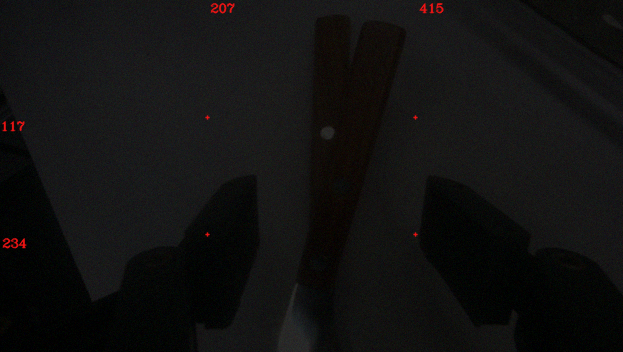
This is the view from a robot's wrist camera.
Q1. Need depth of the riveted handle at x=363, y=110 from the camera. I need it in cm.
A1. Depth: 11.2 cm.

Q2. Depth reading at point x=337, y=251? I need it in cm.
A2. The depth is 10.9 cm.

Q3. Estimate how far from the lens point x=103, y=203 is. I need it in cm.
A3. I'd say 15.5 cm.

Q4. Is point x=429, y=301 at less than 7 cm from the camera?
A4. no

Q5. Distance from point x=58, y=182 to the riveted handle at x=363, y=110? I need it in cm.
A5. It comes to 15.9 cm.

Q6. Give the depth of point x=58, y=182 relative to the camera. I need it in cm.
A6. Estimated at 16.3 cm.

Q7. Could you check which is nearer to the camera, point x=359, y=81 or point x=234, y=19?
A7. Point x=359, y=81 is nearer.

